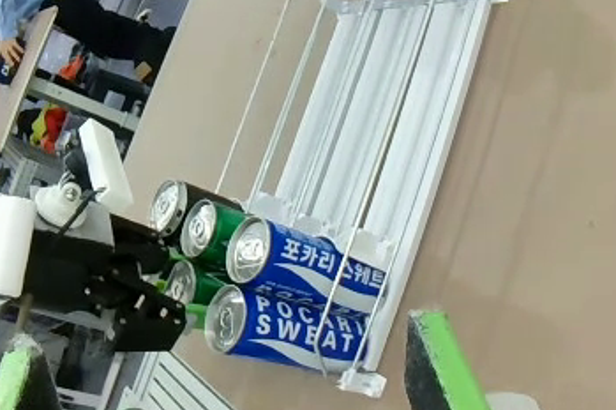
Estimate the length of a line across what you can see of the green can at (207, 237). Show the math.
Physical size ~ 5.3 cm
Edge pixels: (197, 264), (220, 205)
Size in pixels = sqrt((220 - 197)**2 + (264 - 205)**2) = 63 px
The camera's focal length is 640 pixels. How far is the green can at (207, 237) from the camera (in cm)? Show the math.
Depth = focal length * physical size / size in pixels = 640 * 5.3 / 63 = 53.8 cm
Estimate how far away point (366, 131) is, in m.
0.624
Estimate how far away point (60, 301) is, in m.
0.454
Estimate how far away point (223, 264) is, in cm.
54.0
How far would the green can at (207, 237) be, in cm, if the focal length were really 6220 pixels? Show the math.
Depth = focal length * physical size / size in pixels = 6220 * 5.3 / 63 = 523.3 cm
